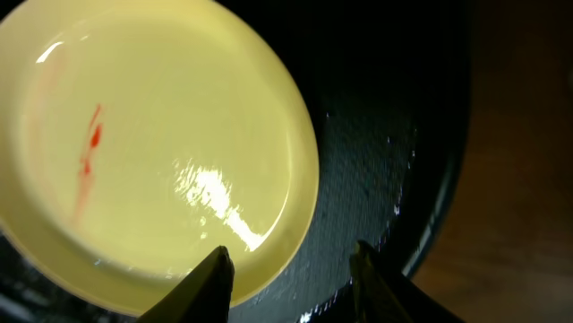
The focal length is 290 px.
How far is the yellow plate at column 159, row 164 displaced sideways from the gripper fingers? 2.8 in to the left
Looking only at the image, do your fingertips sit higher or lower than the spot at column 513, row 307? higher
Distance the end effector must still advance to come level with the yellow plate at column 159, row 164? about 3.1 in
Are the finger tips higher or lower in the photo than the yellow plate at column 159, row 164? lower
